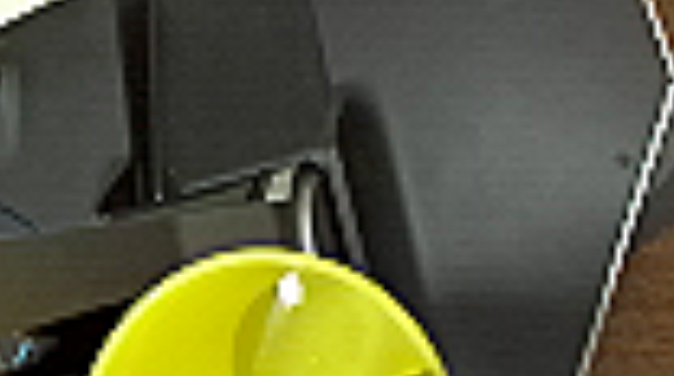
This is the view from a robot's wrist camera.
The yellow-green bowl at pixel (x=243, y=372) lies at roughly 19.6 centimeters from the camera.
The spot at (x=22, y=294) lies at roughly 20.0 centimeters from the camera.
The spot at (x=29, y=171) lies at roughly 56.8 centimeters from the camera.
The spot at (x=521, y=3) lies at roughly 41.3 centimeters from the camera.
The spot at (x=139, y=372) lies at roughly 16.7 centimeters from the camera.
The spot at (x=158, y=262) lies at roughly 26.4 centimeters from the camera.
